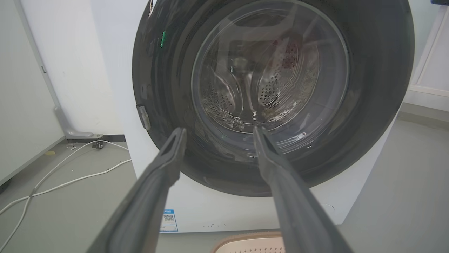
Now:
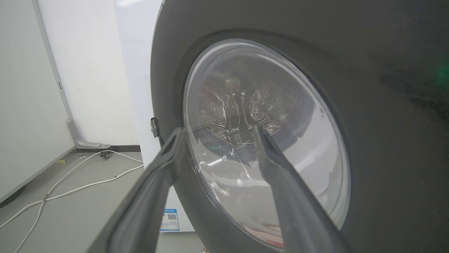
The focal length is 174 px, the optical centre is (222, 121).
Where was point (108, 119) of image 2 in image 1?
[99, 106]
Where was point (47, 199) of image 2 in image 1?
[34, 194]
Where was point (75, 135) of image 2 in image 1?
[64, 124]
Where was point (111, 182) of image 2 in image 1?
[104, 175]
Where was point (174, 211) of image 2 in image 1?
[171, 211]
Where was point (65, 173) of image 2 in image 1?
[54, 165]
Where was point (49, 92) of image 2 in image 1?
[31, 77]
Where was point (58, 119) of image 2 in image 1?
[44, 107]
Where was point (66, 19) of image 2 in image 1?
out of view
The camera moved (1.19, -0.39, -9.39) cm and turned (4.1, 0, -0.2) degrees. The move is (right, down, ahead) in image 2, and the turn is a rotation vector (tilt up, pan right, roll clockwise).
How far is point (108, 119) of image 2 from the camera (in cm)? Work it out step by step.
In image 1: (99, 106)
Lens distortion: small
Corrected for the turn = (99, 106) rotated by (-4.1, 0, 0.2) degrees = (99, 118)
Disparity in x = 99 − 108 = -9 px, too small to triangulate
Estimated depth ≈ 104.9 cm
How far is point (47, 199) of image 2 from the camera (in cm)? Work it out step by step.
In image 1: (34, 194)
Lens distortion: too large to triangulate
Estimated depth ≈ 77.2 cm
